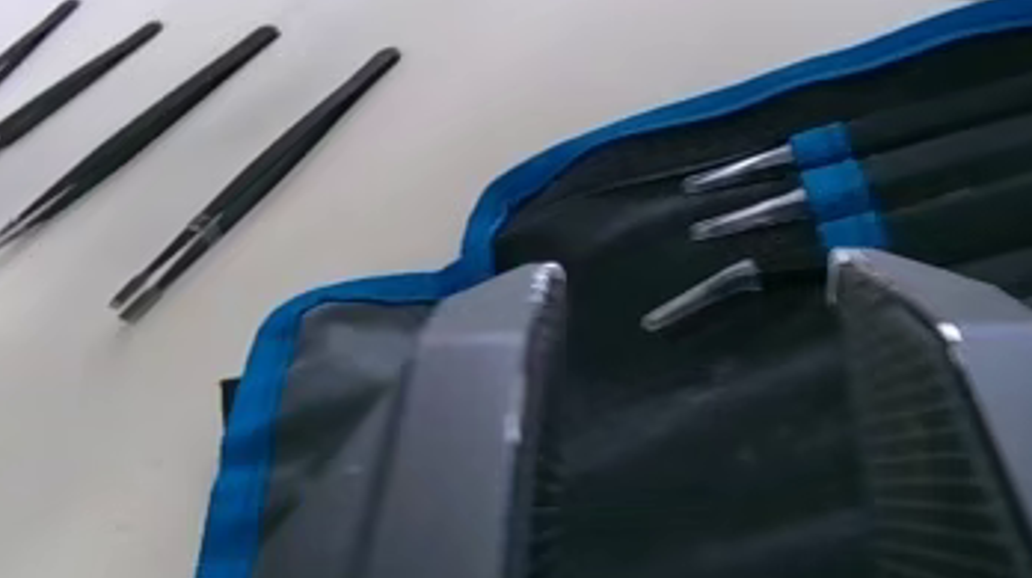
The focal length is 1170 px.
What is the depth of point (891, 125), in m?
0.254
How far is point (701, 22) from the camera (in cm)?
32.4
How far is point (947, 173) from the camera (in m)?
0.237
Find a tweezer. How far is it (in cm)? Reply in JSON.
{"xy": [277, 161], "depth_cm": 34.5}
